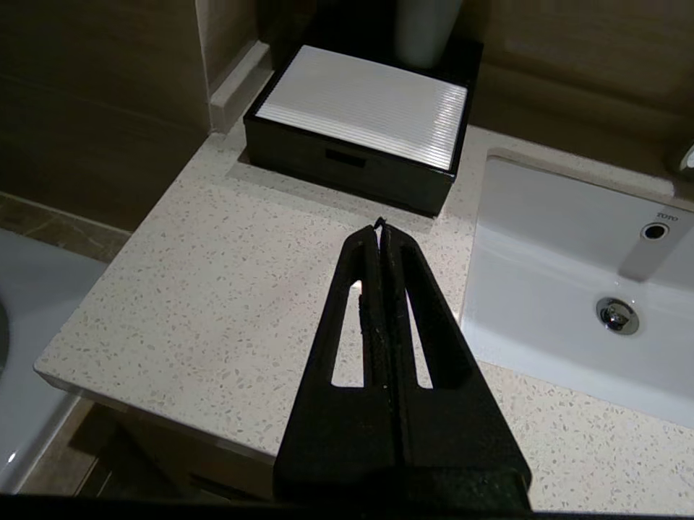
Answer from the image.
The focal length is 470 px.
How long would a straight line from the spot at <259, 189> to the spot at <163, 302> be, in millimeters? 157mm
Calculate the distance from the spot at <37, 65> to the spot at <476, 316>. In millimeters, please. 597mm
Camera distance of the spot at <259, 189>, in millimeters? 491mm
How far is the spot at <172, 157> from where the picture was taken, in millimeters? 588mm
